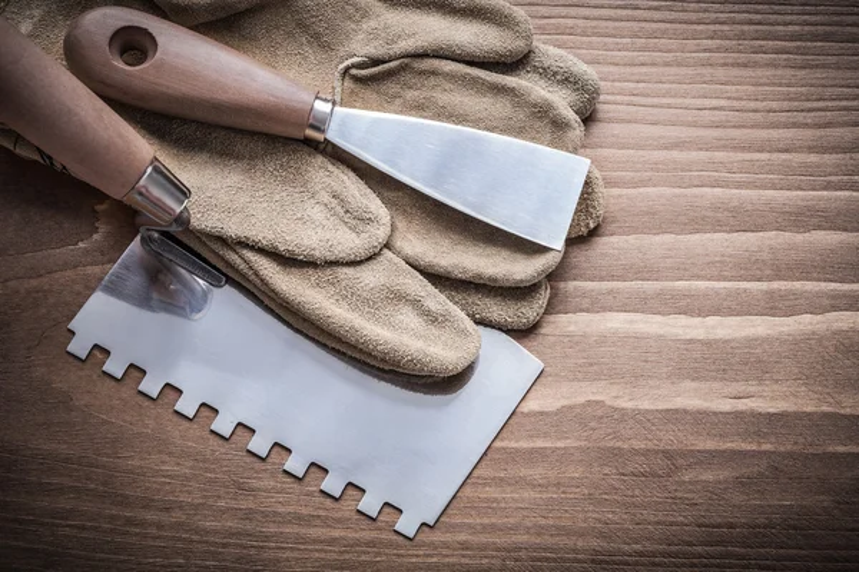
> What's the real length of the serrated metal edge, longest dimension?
0.16m
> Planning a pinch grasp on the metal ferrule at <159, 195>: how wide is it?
0.02m
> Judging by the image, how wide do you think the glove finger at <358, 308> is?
0.04m
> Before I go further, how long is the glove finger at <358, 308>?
0.12m
